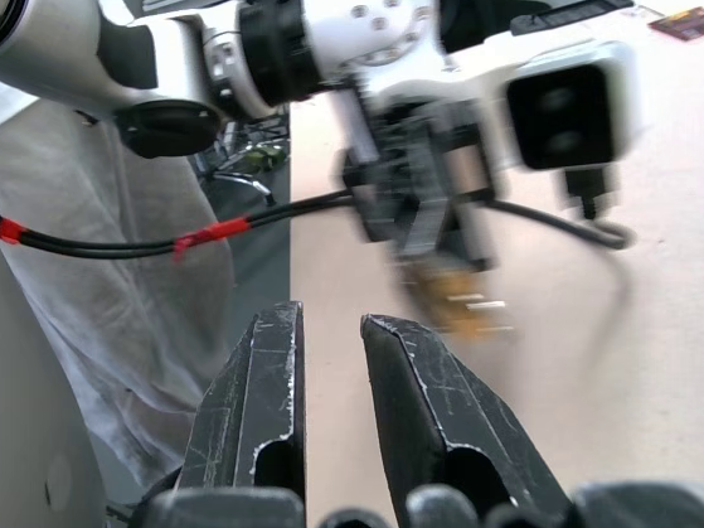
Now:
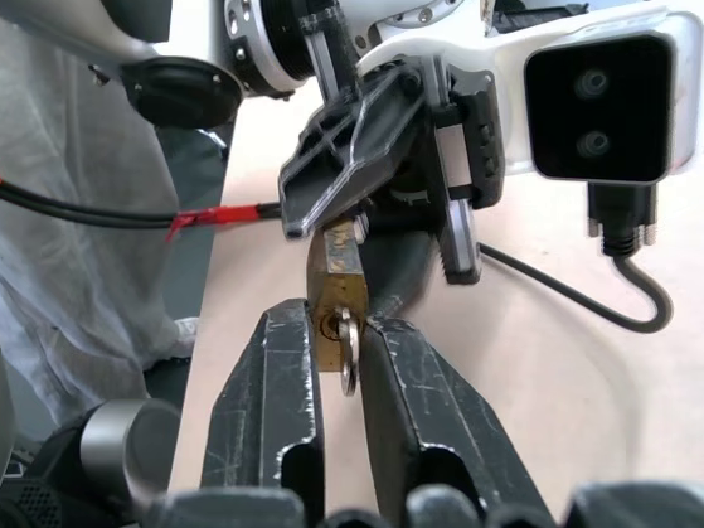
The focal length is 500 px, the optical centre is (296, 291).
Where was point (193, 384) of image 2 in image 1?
hidden
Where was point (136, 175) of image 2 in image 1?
[187, 230]
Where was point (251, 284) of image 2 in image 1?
[323, 315]
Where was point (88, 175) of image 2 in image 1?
[143, 237]
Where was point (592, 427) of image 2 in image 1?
out of view
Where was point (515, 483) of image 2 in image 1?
on the gripper
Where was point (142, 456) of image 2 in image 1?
hidden
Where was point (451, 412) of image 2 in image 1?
on the gripper
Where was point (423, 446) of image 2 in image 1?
on the gripper
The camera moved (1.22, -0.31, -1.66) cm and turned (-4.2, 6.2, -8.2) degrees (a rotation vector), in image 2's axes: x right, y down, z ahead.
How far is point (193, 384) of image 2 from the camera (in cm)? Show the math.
In image 1: hidden, so can't triangulate
Depth by eye ≈ 27.3 cm
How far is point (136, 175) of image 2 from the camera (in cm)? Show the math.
In image 1: (187, 230)
Lens distortion: small
Corrected for the turn = (187, 230) rotated by (4.2, -6.2, 8.2) degrees = (140, 170)
Disparity in y = 170 - 175 = -5 px, too small to triangulate
Depth by eye ≈ 72.0 cm
